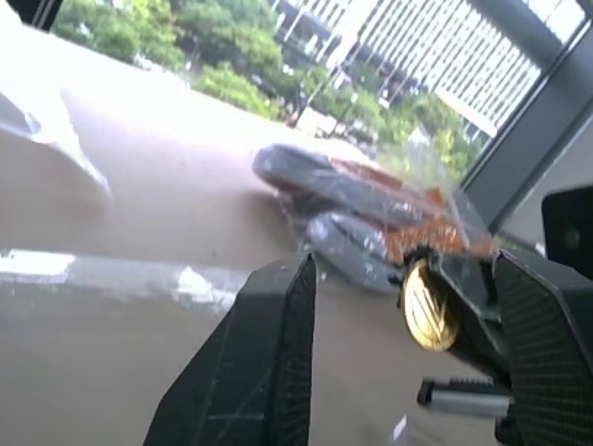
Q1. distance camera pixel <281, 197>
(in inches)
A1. Maybe 22.1 in.

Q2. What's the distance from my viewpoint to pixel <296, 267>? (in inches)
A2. Depth: 3.6 in.

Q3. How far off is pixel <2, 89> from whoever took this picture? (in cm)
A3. Around 37.3 cm.

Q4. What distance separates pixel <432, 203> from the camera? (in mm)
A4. 645 mm, roughly.

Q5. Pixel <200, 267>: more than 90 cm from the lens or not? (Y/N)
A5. N

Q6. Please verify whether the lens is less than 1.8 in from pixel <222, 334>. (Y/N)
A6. N

